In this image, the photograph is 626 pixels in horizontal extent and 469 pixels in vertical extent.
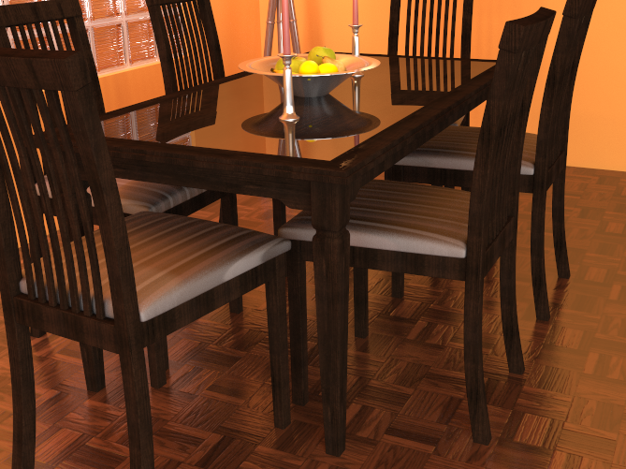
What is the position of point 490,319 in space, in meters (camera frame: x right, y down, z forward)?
(0.45, 0.22, 2.11)

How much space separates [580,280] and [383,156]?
1090mm

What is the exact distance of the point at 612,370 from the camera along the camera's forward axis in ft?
6.09

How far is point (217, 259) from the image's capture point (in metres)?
1.44

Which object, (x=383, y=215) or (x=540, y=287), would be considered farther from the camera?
(x=540, y=287)

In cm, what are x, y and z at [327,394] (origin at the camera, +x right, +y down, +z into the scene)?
(3, 30, 155)

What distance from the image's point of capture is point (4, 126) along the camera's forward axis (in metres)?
1.26

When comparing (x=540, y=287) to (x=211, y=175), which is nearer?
(x=211, y=175)

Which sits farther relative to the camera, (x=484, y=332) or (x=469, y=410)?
(x=484, y=332)

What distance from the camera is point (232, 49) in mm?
3642

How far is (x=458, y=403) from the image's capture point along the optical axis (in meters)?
1.75

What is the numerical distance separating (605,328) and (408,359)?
519 mm

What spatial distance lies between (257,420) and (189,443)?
0.15 meters

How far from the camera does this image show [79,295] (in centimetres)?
135

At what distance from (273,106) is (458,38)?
1.81 m

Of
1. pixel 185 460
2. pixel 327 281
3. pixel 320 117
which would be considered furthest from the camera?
pixel 320 117

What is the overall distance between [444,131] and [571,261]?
1.88ft

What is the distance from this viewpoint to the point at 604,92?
3.24 m

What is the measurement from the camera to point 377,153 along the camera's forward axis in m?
1.46

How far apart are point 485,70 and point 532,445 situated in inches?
41.8

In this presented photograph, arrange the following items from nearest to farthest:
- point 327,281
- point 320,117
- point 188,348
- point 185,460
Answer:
point 327,281
point 185,460
point 320,117
point 188,348

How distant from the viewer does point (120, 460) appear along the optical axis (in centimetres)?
161

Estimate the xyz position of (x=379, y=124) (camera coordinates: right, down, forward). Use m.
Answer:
(0.13, -0.22, 1.65)
